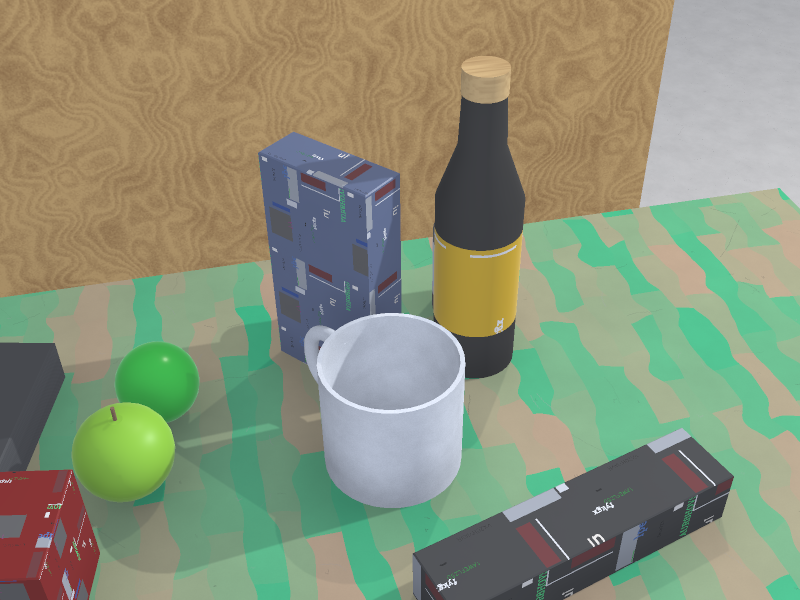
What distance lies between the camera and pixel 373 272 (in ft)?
2.058

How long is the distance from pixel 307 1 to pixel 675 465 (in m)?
0.618

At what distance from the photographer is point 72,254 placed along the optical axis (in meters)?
1.103

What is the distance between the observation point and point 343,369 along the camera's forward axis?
2.116 ft

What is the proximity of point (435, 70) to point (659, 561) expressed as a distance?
0.637m

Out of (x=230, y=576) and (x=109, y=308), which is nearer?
(x=230, y=576)

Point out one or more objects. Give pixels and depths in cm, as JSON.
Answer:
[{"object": "box", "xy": [580, 527], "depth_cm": 55.7}, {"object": "bottle", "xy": [480, 224], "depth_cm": 62.6}]

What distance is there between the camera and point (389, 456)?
58.9cm

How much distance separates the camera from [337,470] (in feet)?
2.040

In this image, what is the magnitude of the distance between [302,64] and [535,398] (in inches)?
19.62

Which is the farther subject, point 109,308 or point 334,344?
point 109,308

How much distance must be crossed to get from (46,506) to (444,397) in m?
0.229

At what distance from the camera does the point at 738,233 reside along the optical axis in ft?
2.790

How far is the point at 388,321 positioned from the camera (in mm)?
638

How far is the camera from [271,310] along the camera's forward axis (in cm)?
77.5

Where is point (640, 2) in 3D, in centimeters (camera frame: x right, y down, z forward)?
(26.3, -32.6, 106.7)

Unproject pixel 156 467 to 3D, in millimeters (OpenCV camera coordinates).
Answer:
(-151, 104, 603)

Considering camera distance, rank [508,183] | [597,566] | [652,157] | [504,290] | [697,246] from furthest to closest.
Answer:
[652,157], [697,246], [504,290], [508,183], [597,566]
